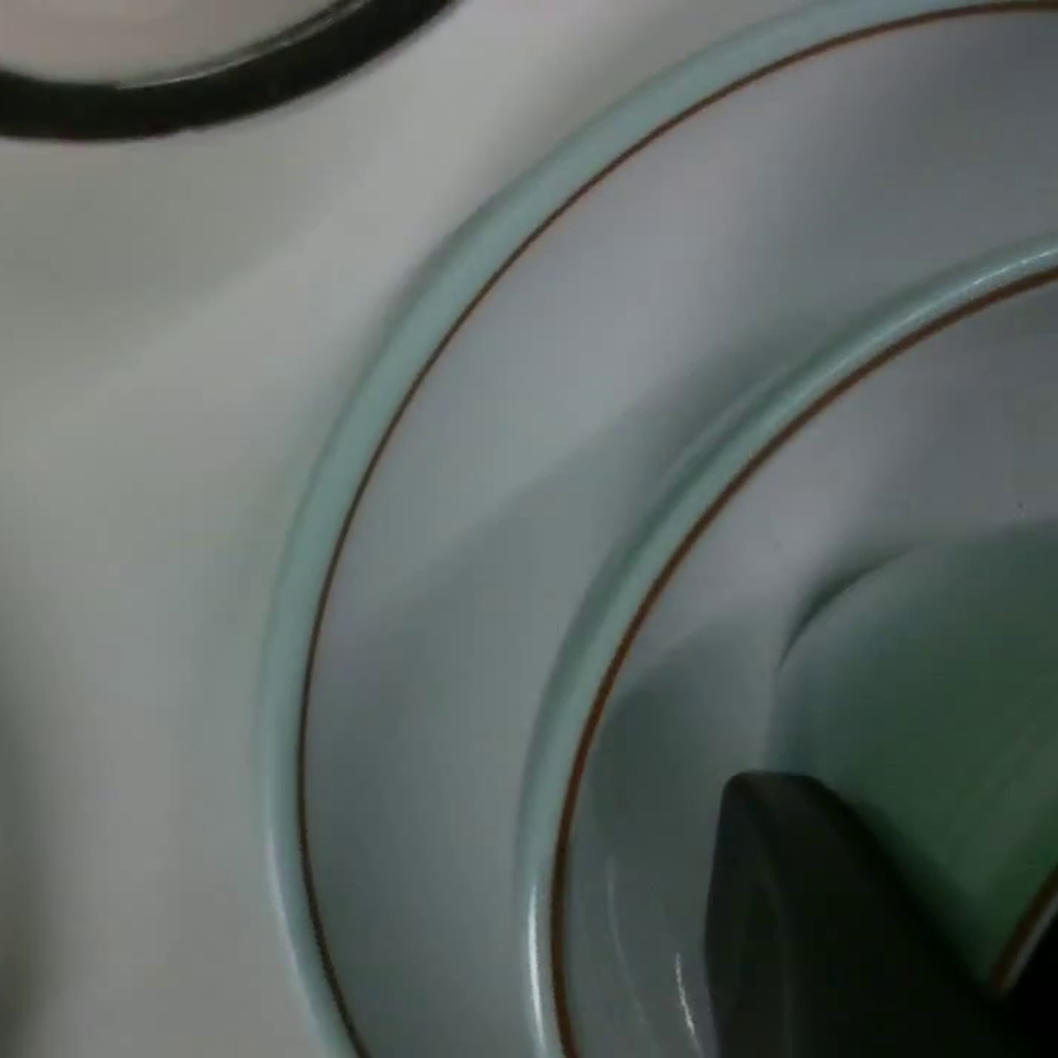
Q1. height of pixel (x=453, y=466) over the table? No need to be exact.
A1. ~0 mm

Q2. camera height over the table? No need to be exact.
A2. ~158 mm

